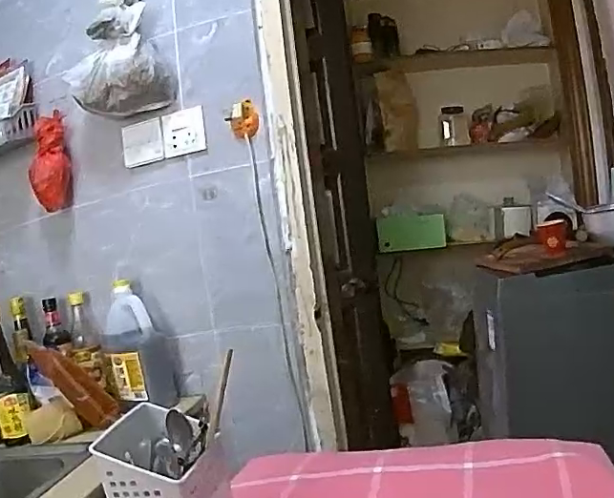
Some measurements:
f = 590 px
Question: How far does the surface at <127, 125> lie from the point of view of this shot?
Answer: It's 110.2 cm away.

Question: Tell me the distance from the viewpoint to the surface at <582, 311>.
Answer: Roughly 127.2 cm.

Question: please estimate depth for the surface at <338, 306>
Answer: Estimated at 119.5 cm.

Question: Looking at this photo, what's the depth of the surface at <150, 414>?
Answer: Somewhere near 53.2 cm.

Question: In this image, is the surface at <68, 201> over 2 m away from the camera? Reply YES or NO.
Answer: NO

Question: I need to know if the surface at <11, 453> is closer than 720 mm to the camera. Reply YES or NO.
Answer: NO

